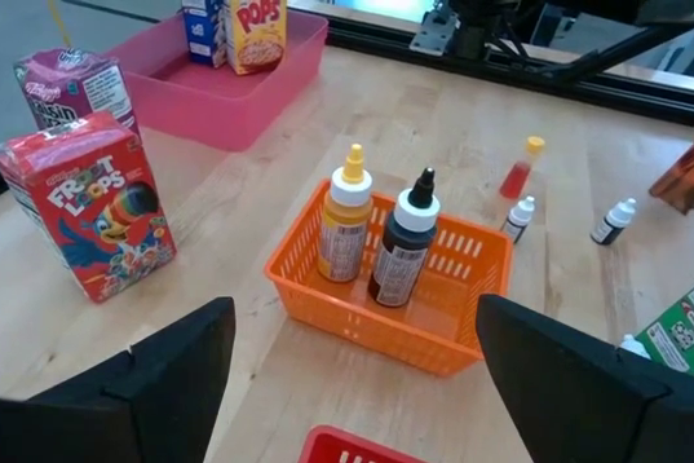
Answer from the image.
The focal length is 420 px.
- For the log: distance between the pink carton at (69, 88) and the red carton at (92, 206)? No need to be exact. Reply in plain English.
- Around 11cm.
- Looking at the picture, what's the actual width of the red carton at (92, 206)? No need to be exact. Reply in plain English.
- I'd say 7cm.
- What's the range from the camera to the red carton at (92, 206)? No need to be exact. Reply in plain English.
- Around 27cm.
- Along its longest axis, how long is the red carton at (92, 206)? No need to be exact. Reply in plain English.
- I'd guess 13cm.
